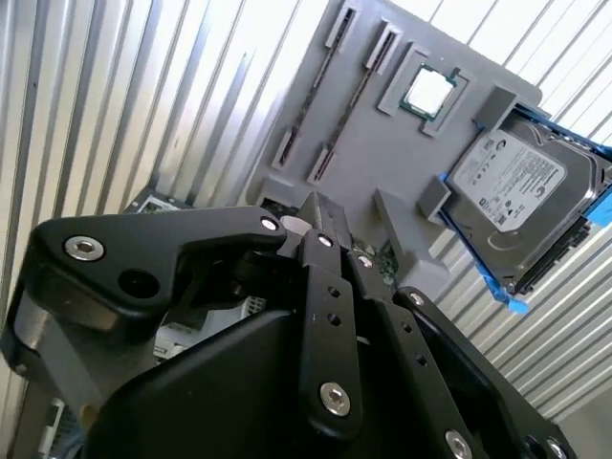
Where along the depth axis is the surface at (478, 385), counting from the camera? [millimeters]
~92 mm
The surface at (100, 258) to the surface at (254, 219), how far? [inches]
~1.9 in
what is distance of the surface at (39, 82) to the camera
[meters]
~0.332 m
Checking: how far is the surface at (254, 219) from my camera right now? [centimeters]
~10.9 cm
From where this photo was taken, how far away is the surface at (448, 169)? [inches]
~14.4 in
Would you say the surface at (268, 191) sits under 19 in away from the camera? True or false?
True
